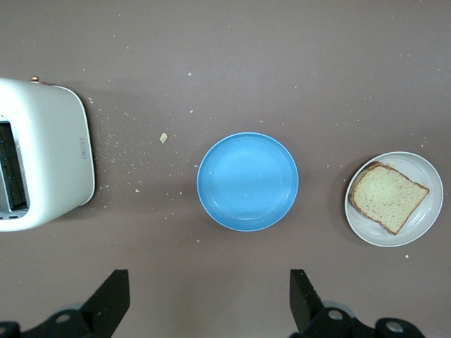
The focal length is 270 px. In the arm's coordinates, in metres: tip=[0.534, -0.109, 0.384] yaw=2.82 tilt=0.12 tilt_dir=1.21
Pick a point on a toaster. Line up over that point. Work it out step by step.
Toaster: at (47, 179)
Where the gripper would land: (223, 163)
Error right in the picture: about -0.255 m
Error up in the picture: about 0.007 m, after correcting for the viewing angle (in raw pixels, the point is below the landing spot)
Picture right, in the arm's axes = (cos(yaw), sin(yaw)) = (cos(2.82), sin(2.82)) = (-0.949, 0.316)
Picture up, in the arm's axes = (-sin(yaw), cos(yaw)) = (-0.316, -0.949)
Move = error right * picture right + error up * picture up = -0.255 * (-0.949, 0.316) + 0.007 * (-0.316, -0.949) = (0.240, -0.087) m
Goal = tip + move = (0.534, -0.109) + (0.240, -0.087) = (0.774, -0.196) m
Length of the move = sqrt(0.240^2 + (-0.087)^2) = 0.255 m
Lined up to begin with (within 0.02 m)? 0.255 >= 0.02, so no
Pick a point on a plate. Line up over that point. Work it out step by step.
Plate: at (248, 179)
Where the gripper would land: (223, 163)
Error right in the picture: about 0.049 m
Error up in the picture: about -0.034 m
Picture right, in the arm's axes = (cos(yaw), sin(yaw)) = (cos(2.82), sin(2.82)) = (-0.949, 0.316)
Picture up, in the arm's axes = (-sin(yaw), cos(yaw)) = (-0.316, -0.949)
Move = error right * picture right + error up * picture up = 0.049 * (-0.949, 0.316) + (-0.034) * (-0.316, -0.949) = (-0.036, 0.048) m
Goal = tip + move = (0.534, -0.109) + (-0.036, 0.048) = (0.498, -0.061) m
Length of the move = sqrt((-0.036)^2 + 0.048^2) = 0.060 m
Lined up to begin with (within 0.02 m)? 0.060 >= 0.02, so no
